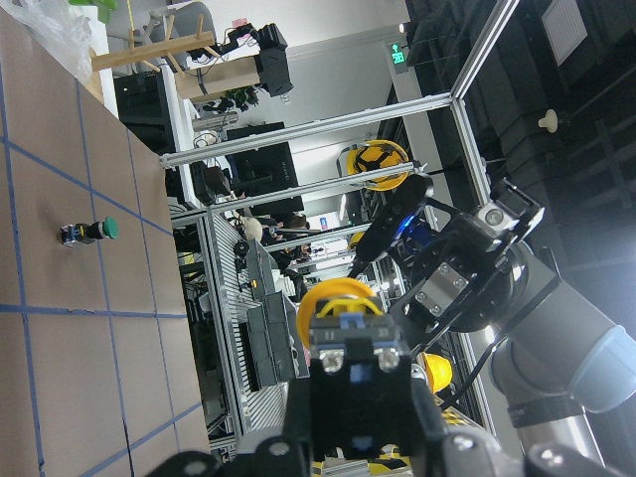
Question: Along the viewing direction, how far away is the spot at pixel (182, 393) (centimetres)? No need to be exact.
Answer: Close to 113cm.

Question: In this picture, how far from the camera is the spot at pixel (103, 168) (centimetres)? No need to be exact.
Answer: I'd say 96cm.

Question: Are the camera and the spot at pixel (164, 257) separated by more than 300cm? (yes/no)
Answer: no

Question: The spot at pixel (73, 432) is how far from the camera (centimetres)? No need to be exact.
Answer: Close to 65cm.

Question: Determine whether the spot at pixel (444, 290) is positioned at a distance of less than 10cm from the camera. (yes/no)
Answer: no

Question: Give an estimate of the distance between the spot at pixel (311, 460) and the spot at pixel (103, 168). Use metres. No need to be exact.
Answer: Just about 0.97m.

